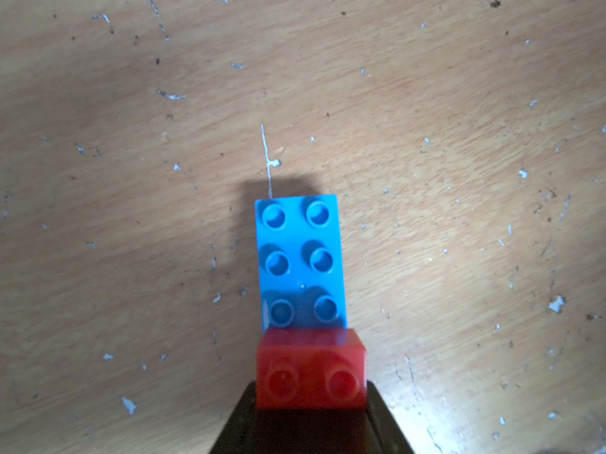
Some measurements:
(1) Could you estimate how far the spot at (162, 223) is from the camera? Roughly is fine. Tell me briefly.
Solution: Looks like 5 inches.
(2) How far back from the lens is the spot at (426, 275)? Roughly is fine. Answer in a sentence.
Solution: I'd say 5 inches.
(3) What's the camera depth reading for the spot at (505, 151)? Roughly is fine. Tell me briefly.
Solution: Roughly 5 inches.
(4) Are the camera and the spot at (571, 247) separated by more than 12 inches? Return a boolean.
Solution: false
(5) What is the depth value of the spot at (51, 85)? Roughly is fine. Tell me briefly.
Solution: Looks like 5 inches.
